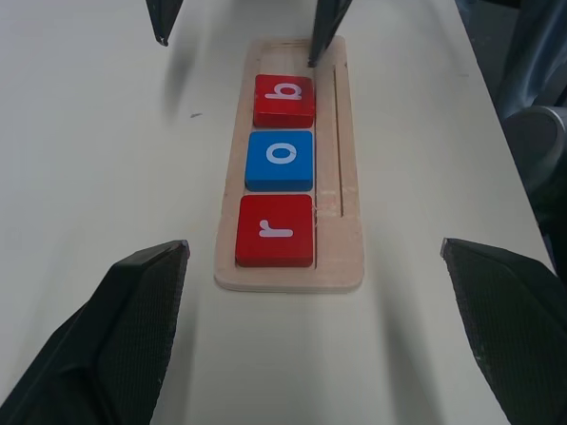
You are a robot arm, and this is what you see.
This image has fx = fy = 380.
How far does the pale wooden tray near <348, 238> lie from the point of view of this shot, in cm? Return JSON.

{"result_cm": 15}

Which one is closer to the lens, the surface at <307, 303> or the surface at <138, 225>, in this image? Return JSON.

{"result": "surface at <307, 303>"}

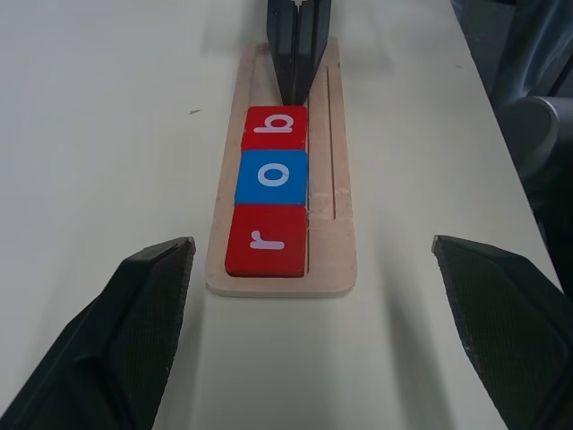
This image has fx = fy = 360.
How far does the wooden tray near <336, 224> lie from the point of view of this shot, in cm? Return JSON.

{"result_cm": 14}

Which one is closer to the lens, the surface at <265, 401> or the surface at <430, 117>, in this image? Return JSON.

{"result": "surface at <265, 401>"}

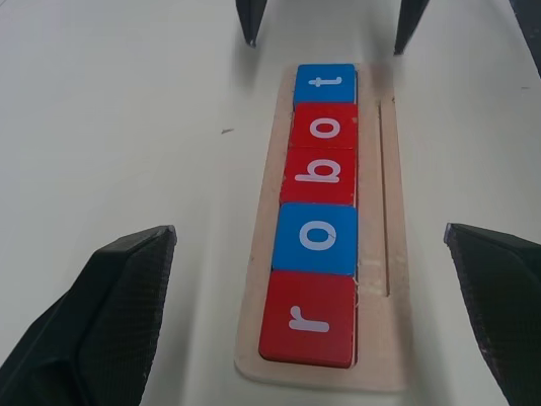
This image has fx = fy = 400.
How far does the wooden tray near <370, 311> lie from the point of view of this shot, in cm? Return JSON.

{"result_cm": 13}

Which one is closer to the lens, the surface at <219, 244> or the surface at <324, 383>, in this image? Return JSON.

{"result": "surface at <324, 383>"}

